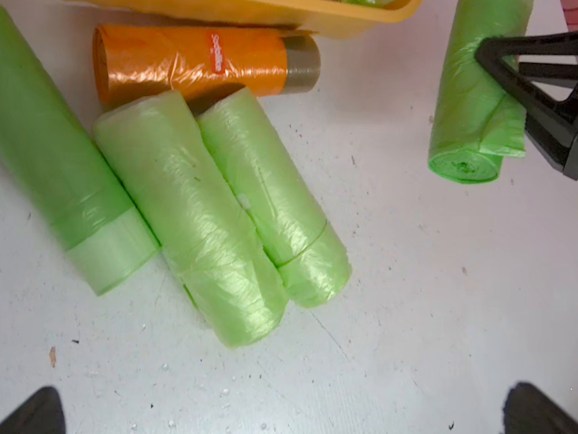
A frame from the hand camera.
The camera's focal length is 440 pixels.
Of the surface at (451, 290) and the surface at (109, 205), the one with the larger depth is the surface at (451, 290).
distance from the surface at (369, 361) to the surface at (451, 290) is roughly 4.3 in
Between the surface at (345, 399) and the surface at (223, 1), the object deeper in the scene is the surface at (345, 399).
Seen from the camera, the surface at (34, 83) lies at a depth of 8.4 in.
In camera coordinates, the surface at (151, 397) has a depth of 10.6 in.
